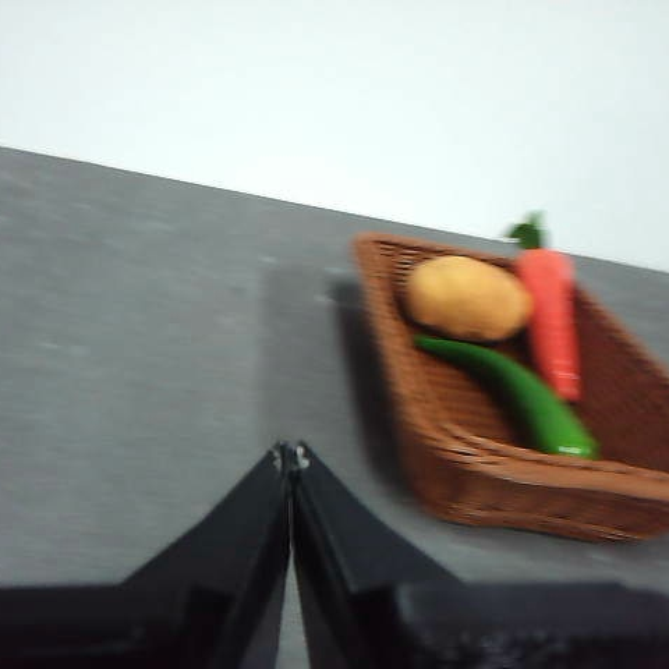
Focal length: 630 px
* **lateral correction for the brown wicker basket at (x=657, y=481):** right
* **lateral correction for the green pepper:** right
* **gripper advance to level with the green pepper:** 197 mm
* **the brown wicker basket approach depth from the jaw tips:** 135 mm
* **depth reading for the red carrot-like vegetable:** 496 mm
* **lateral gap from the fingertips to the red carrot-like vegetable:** right 199 mm
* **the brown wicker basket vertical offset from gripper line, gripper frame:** down 93 mm
